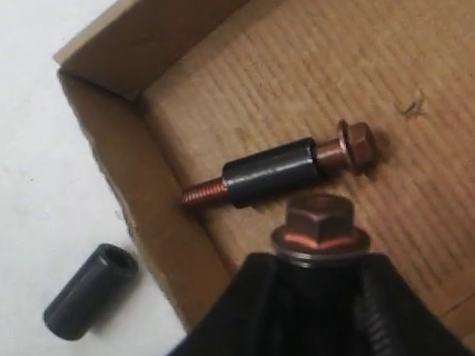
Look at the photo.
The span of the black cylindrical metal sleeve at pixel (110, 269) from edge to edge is 2 centimeters.
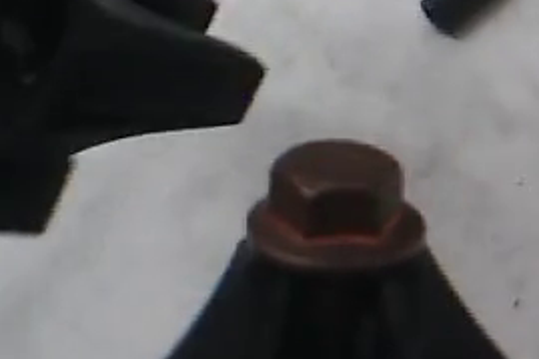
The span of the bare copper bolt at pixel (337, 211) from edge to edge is 2 centimeters.
